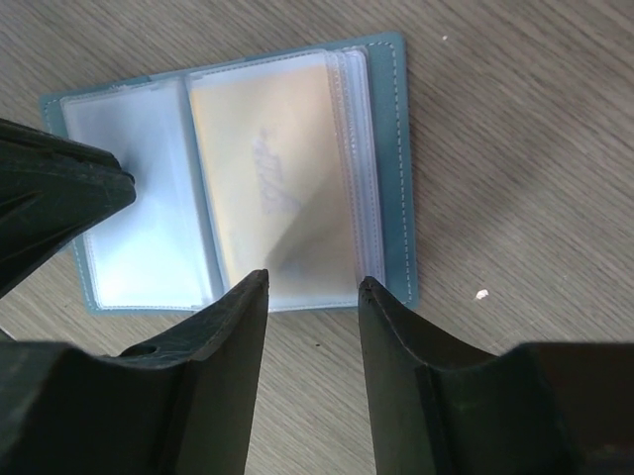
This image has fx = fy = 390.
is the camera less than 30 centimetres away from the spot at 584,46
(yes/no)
Yes

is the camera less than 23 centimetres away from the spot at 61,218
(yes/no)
Yes

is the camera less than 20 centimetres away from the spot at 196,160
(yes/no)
Yes

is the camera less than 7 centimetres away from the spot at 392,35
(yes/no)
No

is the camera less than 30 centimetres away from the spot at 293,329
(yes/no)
Yes

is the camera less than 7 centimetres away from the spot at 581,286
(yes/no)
No

